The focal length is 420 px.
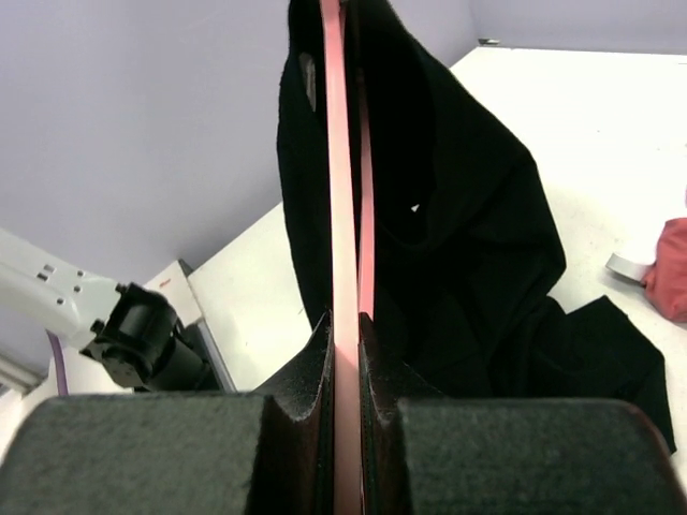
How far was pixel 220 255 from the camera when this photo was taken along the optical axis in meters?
0.72

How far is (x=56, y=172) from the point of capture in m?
0.60

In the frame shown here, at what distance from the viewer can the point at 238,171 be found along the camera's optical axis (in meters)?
0.73

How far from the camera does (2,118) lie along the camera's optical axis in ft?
1.80

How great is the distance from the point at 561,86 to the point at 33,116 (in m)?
0.74

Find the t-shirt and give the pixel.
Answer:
(462, 237)

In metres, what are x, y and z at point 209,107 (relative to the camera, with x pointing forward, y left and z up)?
(0.668, 0.226, 0.249)

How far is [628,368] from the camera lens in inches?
12.18

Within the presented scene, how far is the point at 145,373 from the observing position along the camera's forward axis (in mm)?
435

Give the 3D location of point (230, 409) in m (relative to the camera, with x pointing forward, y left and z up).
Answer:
(0.034, 0.010, -0.012)

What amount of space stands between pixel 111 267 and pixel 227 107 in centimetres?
32.7

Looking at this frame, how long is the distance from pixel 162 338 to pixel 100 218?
327 mm

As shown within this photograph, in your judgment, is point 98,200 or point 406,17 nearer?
point 98,200

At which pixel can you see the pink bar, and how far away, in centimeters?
[338, 161], 14.0 centimeters

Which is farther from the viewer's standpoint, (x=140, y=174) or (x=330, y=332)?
(x=140, y=174)

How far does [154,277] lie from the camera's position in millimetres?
740

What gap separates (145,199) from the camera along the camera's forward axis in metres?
0.68

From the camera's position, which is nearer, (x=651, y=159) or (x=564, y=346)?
(x=564, y=346)

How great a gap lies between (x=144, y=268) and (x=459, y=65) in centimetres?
68.8
